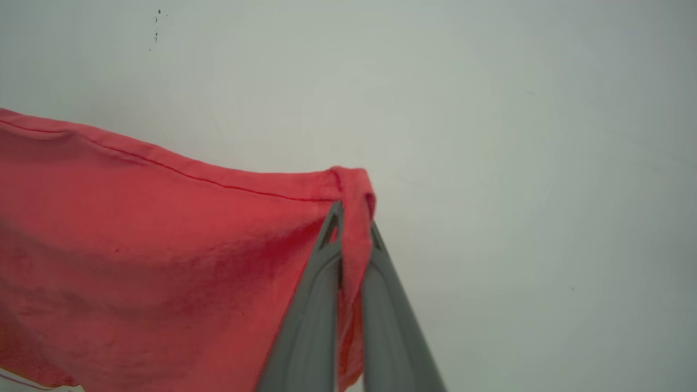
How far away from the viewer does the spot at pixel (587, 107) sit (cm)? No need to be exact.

30 cm

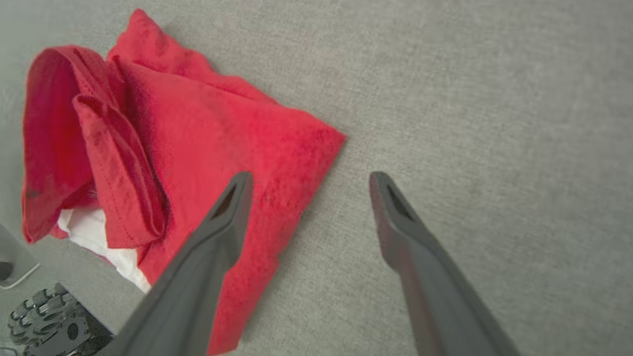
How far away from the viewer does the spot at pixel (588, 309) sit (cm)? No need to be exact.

14 cm

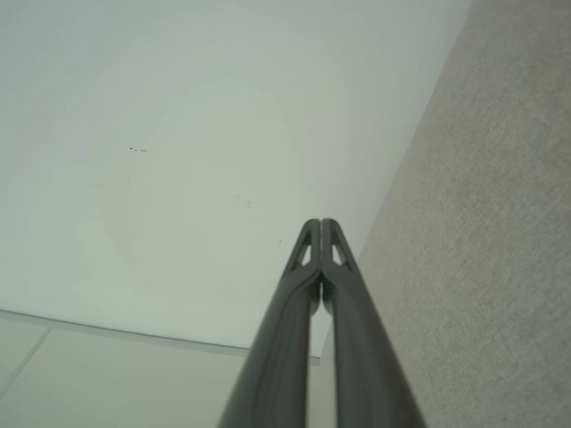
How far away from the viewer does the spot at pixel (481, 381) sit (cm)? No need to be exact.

18 cm

